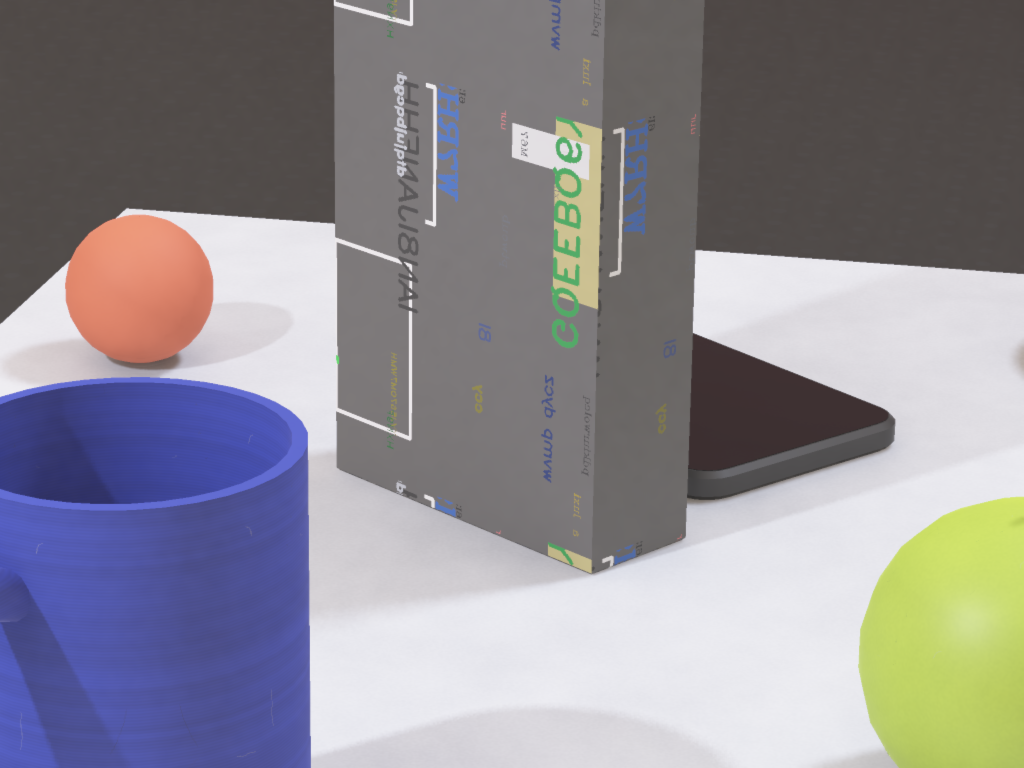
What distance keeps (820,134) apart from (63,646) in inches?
117.55

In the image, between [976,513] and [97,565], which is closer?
[97,565]

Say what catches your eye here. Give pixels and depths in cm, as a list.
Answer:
- ball [139,288]: 90.0 cm

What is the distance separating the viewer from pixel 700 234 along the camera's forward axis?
3162mm

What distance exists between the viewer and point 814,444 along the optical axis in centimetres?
84.9

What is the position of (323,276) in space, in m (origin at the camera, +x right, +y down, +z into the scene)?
(-0.059, -0.034, 1.003)

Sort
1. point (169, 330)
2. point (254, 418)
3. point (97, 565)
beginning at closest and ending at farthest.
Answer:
point (97, 565) → point (254, 418) → point (169, 330)

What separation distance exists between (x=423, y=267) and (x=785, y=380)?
0.452 feet

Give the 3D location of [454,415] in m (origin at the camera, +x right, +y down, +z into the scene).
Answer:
(-0.015, 0.008, 0.808)

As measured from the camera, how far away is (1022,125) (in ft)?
11.683

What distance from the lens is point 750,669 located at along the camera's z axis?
2.412ft

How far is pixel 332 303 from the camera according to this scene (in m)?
0.979

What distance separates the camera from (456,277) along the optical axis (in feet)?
2.608

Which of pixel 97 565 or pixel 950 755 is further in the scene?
pixel 950 755

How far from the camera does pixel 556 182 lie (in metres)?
0.761

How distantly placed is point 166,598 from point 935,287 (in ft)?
1.557

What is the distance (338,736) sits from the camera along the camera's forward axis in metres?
0.700

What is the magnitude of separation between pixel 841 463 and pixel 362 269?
14.2cm
